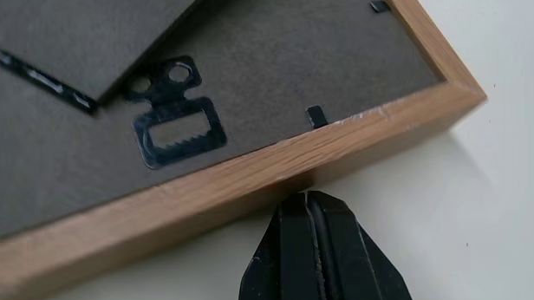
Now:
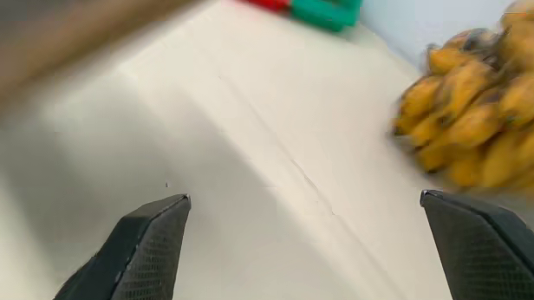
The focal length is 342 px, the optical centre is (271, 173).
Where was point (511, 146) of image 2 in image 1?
out of view
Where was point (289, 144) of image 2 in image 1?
out of view
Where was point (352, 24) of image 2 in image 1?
out of view
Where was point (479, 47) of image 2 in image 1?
out of view
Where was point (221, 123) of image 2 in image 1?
out of view
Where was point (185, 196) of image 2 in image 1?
on the gripper
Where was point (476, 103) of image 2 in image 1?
out of view
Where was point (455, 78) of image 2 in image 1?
out of view
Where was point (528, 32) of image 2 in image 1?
out of view
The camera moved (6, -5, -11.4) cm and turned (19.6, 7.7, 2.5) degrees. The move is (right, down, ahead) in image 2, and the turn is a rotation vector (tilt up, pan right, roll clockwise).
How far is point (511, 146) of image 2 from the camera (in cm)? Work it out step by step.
Same point in image 1: out of view, so can't triangulate
Estimated depth ≈ 35.5 cm
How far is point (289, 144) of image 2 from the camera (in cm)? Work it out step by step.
Same point in image 1: out of view, so can't triangulate
Estimated depth ≈ 36.9 cm
